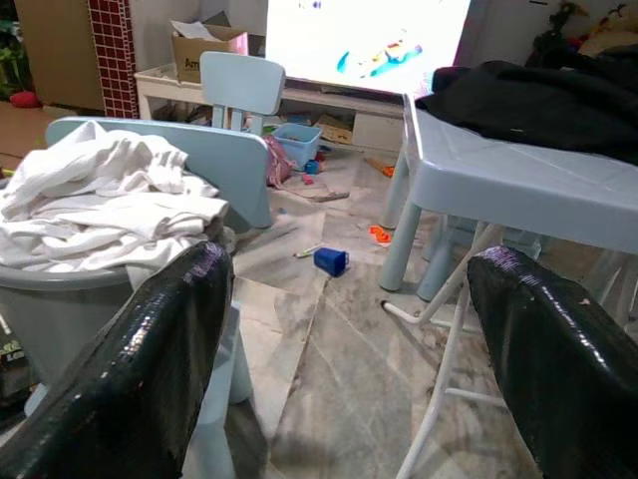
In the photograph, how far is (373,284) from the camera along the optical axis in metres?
1.467

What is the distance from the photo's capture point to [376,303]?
138.4 centimetres

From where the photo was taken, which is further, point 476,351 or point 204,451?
point 476,351

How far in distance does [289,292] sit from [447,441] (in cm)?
64.8

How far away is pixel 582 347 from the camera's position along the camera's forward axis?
0.208 ft

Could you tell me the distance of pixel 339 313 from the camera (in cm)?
131.8

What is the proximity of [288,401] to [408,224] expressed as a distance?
655 mm

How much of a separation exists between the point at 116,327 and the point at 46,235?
0.496 meters

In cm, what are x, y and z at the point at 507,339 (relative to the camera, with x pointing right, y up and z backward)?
(3.9, -2.1, -8.3)

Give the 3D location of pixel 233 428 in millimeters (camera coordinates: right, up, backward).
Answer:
(-202, -450, -944)

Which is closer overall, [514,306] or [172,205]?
[514,306]

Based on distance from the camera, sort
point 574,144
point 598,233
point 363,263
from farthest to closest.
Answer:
point 363,263 → point 574,144 → point 598,233

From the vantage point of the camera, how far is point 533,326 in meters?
0.074

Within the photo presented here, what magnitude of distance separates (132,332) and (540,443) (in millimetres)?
74

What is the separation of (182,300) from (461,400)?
1.167 metres

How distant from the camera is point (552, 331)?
69mm

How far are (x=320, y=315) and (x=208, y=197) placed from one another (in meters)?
0.799

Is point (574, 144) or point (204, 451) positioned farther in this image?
point (204, 451)

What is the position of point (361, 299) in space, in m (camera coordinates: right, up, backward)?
(0.144, -0.217, -1.389)

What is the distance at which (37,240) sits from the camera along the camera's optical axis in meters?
0.469

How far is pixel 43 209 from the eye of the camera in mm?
499

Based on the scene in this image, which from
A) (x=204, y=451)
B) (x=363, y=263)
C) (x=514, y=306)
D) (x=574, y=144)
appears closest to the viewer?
(x=514, y=306)

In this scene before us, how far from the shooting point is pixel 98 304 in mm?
427
